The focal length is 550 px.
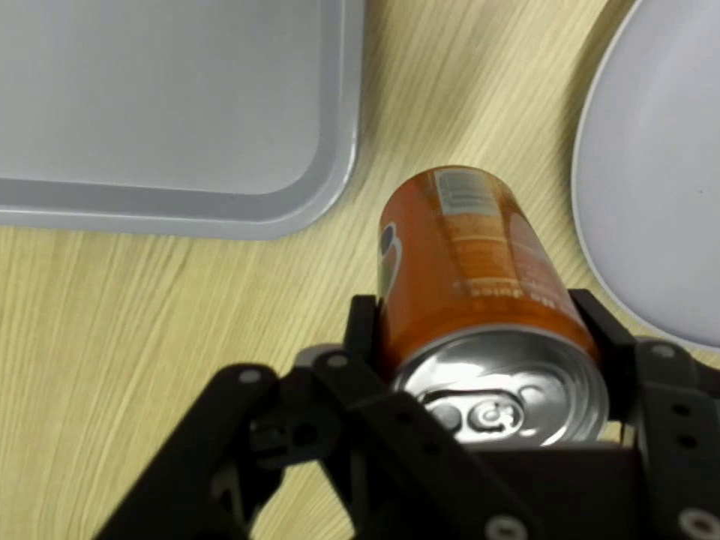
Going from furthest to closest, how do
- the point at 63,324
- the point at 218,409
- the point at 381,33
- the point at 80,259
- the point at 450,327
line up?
1. the point at 63,324
2. the point at 80,259
3. the point at 381,33
4. the point at 450,327
5. the point at 218,409

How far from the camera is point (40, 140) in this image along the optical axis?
0.281 m

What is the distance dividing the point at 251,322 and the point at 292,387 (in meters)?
0.232

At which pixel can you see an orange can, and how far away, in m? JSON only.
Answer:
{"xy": [469, 247], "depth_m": 0.148}

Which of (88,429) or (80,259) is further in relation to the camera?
(88,429)

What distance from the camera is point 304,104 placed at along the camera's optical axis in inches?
10.49

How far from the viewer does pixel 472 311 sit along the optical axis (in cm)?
12.6

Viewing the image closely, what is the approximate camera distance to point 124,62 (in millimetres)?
259

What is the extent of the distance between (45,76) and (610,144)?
10.84 inches

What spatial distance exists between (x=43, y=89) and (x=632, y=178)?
29.7 centimetres

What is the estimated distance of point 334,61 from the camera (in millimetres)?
248

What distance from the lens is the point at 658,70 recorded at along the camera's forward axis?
9.88 inches

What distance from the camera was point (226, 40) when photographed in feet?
0.827

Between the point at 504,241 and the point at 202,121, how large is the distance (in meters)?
0.182

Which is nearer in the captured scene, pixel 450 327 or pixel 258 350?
pixel 450 327

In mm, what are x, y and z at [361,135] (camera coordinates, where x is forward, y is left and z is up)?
(277, -1, 68)

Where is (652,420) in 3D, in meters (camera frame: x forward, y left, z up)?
(0.090, -0.048, -0.025)

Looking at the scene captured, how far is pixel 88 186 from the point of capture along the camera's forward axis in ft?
0.960
